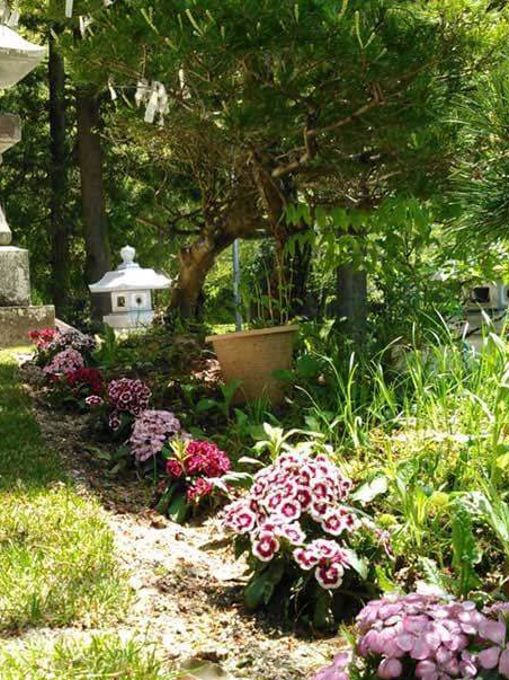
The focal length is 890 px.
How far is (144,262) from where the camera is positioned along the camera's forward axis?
1782cm

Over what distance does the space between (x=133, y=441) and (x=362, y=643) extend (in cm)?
220

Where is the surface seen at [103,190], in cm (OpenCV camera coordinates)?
(-244, -241, 1444)

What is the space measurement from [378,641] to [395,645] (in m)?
0.04

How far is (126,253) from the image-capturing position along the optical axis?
550 inches

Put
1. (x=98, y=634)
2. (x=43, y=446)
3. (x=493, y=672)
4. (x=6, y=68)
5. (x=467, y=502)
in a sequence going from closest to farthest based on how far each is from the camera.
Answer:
(x=493, y=672) < (x=98, y=634) < (x=467, y=502) < (x=43, y=446) < (x=6, y=68)

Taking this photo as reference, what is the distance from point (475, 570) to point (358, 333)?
2.28 metres

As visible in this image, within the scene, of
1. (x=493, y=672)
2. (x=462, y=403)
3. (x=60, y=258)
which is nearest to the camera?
(x=493, y=672)

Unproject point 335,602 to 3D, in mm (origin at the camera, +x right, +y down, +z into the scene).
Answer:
(225, 732, 2446)

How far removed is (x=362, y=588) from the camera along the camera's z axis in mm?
2491

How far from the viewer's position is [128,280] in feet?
44.3

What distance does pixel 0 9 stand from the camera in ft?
16.4

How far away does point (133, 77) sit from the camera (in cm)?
482

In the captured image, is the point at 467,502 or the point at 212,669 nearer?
the point at 212,669

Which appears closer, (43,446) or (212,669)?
(212,669)

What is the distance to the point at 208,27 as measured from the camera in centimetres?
387

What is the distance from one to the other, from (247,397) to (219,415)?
0.57 feet

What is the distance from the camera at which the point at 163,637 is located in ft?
7.09

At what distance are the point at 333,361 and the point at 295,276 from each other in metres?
1.23

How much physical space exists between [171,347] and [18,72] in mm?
4451

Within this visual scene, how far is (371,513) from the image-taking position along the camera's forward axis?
9.14 ft

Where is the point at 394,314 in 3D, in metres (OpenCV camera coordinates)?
(0.75, -0.14, 4.81)

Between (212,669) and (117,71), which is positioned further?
(117,71)
